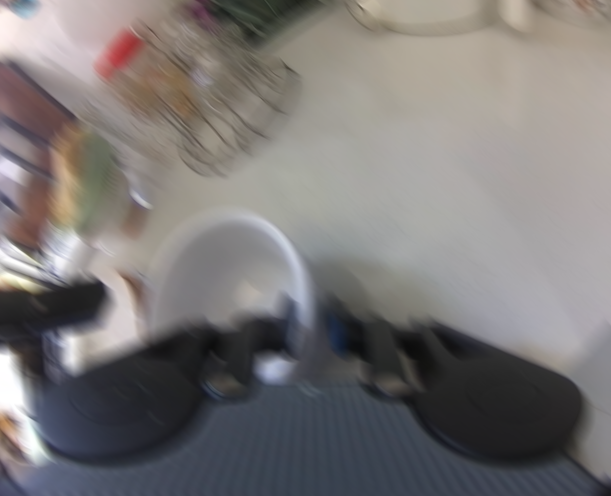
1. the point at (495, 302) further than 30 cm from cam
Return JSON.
{"estimate": false}
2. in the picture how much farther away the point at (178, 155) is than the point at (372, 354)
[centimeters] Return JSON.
{"estimate_cm": 27.3}
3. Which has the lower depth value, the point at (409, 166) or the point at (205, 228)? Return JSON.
{"estimate": "point at (205, 228)"}
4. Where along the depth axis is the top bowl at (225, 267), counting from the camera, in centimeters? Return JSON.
{"estimate_cm": 17.5}
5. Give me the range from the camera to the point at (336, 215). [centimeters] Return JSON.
{"estimate_cm": 19.8}
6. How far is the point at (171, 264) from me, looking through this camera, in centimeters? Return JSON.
{"estimate_cm": 15.8}
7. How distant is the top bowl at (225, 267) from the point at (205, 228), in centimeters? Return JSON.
{"estimate_cm": 3.2}
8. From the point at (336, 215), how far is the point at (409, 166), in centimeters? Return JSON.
{"estimate_cm": 6.2}
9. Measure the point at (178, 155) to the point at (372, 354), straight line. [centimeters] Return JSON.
{"estimate_cm": 36.5}
